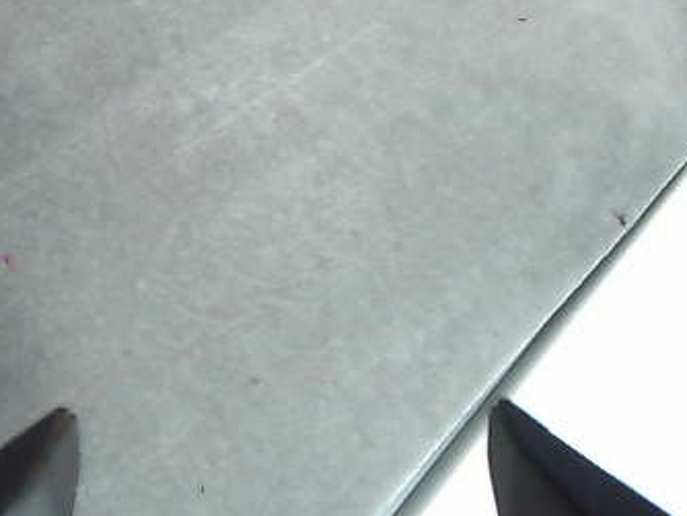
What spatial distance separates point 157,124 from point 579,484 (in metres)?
0.265

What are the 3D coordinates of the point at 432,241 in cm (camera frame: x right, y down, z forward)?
(3.6, -0.7, 38.3)

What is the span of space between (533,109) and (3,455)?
368 mm

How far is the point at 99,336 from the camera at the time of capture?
0.302 meters

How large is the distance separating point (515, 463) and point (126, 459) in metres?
0.209

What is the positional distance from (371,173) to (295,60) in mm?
56

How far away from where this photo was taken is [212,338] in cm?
32.2

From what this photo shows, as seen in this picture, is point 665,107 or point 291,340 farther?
point 665,107

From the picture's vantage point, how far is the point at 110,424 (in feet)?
0.969

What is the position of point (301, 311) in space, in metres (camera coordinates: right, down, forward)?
(-0.015, 0.020, 0.342)

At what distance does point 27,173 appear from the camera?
307 mm

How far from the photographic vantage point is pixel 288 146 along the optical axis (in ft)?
1.191

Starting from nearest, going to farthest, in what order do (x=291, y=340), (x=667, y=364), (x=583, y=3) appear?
(x=291, y=340)
(x=667, y=364)
(x=583, y=3)

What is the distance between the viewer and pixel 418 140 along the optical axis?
397 mm

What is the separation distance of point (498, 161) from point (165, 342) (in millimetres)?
179

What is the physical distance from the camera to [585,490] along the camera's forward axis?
9.8cm

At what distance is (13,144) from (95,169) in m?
0.029

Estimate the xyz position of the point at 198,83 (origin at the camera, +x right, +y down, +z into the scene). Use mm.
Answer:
(-55, -67, 352)

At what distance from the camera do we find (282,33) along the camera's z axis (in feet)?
1.248

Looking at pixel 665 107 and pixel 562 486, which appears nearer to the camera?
pixel 562 486

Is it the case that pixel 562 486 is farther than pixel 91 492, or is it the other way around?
pixel 91 492

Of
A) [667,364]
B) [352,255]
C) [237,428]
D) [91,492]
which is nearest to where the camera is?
[91,492]

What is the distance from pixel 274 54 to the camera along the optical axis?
1.228ft
